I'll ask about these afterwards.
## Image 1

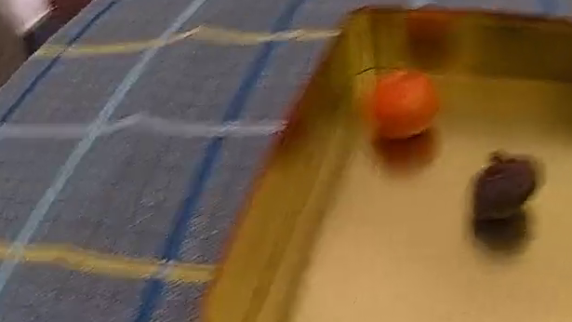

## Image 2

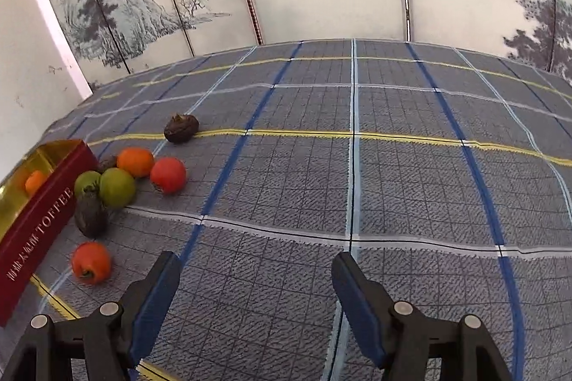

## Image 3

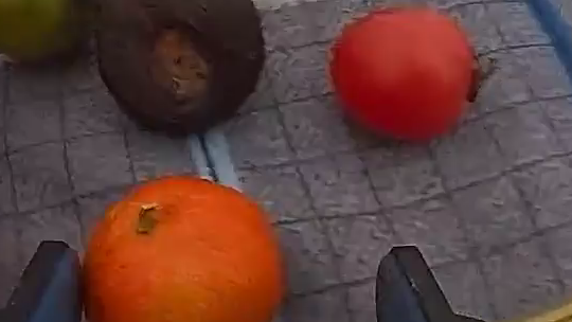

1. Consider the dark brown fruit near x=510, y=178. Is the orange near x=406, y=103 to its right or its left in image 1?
left
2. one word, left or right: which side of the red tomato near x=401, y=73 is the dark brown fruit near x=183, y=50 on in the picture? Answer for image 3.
left
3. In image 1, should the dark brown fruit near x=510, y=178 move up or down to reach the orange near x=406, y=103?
up
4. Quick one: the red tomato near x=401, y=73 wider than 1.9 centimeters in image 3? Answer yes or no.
yes
